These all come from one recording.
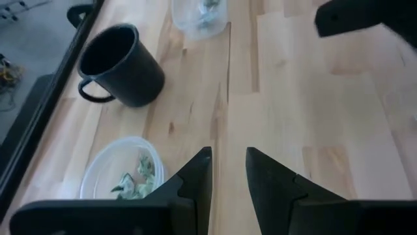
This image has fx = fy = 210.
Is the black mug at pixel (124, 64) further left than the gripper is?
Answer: yes
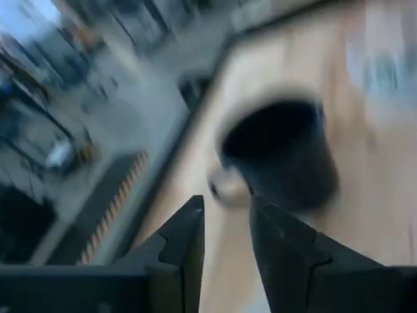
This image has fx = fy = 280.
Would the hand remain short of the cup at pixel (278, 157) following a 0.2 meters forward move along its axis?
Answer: no
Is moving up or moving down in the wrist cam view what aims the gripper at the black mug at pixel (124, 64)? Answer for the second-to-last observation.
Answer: up
